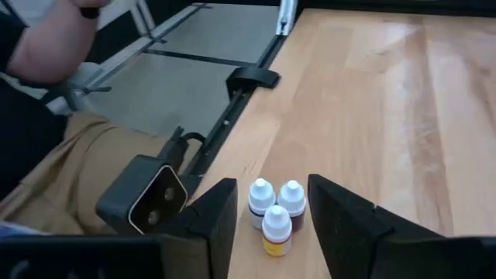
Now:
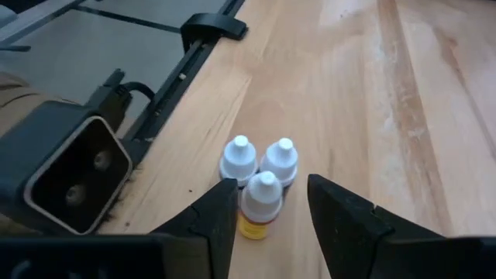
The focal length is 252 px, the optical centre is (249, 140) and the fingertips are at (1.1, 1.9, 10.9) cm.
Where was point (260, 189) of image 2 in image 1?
[274, 217]
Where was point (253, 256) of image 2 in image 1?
[273, 270]
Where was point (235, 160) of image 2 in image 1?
[258, 195]
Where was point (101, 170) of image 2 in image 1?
[168, 200]
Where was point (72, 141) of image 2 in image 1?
[152, 182]
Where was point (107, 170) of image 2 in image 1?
[172, 200]
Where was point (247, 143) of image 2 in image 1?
[265, 184]
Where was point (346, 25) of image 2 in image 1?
[371, 65]
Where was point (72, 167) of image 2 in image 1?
[152, 199]
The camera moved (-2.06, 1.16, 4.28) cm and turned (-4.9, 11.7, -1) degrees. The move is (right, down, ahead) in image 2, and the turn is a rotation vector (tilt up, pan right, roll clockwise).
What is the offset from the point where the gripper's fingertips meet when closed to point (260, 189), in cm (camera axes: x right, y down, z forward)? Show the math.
Same point in image 1: (274, 217)
Lens distortion: small
With the camera's turn undone = (274, 217) rotated by (4.9, -11.7, 1) degrees = (221, 194)
Disparity in x = 221 − 260 = -39 px
Pixels from centre = 221 − 249 = -28 px
Depth = (focal length × move right − pixels from centre × move ahead) / disparity = (252 × (-2.06) − (-28) × 4.28) / (-39) = (-519.12 − (-119.84)) / (-39) = -399.28 / (-39) = 10.2 cm
Right of the camera = (x − centre x) × depth / focal length = (260 − 249) × 10.2 / 252 = 0.4 cm
Down from the camera = (y − centre y) × depth / focal length = (189 − 140) × 10.2 / 252 = 2.0 cm
Offset = (right, down, depth) − fingertips = (0.4, 2.0, 10.2) − (1.1, 1.9, 10.9) = (-0.7, 0.1, -0.7) cm
Would the fingertips close on that exact spot? yes
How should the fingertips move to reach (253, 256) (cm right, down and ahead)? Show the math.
Same point in image 1: (273, 270)
Lens distortion: small
With the camera's turn undone = (273, 270) rotated by (4.9, -11.7, 1) degrees = (219, 244)
Disparity in x = 219 − 253 = -34 px
Pixels from centre = 219 − 249 = -30 px
Depth = (focal length × move right − pixels from centre × move ahead) / disparity = (252 × (-2.06) − (-30) × 4.28) / (-34) = (-519.12 − (-128.4)) / (-34) = -390.72 / (-34) = 11.5 cm
Right of the camera = (x − centre x) × depth / focal length = (253 − 249) × 11.5 / 252 = 0.2 cm
Down from the camera = (y − centre y) × depth / focal length = (256 − 140) × 11.5 / 252 = 5.3 cm
Offset = (right, down, depth) − fingertips = (0.2, 5.3, 11.5) − (1.1, 1.9, 10.9) = (-0.9, 3.4, 0.6) cm
Would the fingertips close on that exact spot? no
